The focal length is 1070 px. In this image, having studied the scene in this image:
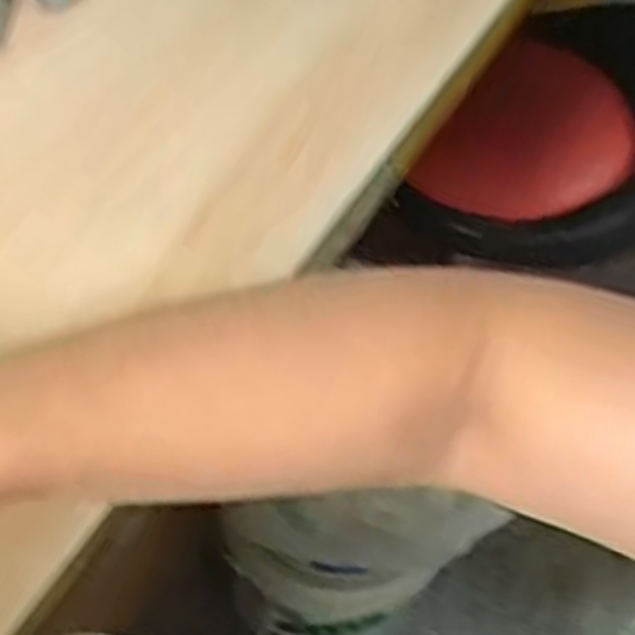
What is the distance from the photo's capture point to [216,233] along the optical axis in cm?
74.5

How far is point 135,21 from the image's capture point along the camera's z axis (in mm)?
744

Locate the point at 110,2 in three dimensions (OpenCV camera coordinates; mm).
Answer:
(-144, -218, 751)

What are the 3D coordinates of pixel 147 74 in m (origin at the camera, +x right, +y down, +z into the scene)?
(-0.115, -0.164, 0.731)

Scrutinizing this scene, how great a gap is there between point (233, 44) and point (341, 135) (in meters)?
0.10

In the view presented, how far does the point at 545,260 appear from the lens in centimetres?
111.0

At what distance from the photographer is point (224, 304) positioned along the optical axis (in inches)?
13.98

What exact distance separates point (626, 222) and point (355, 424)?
31.24 inches

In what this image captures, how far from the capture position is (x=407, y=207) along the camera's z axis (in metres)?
1.03

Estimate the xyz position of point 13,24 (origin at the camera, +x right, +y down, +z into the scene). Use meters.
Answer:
(-0.205, -0.197, 0.720)

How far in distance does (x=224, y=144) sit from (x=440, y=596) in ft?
2.48

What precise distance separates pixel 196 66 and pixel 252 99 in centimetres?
4.5

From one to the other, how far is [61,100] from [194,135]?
9.0cm

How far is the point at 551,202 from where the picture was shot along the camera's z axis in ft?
4.82

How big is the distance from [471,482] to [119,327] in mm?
131

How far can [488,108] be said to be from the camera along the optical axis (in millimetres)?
1333

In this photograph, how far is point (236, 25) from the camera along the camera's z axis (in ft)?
2.44

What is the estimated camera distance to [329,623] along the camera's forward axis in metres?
1.17
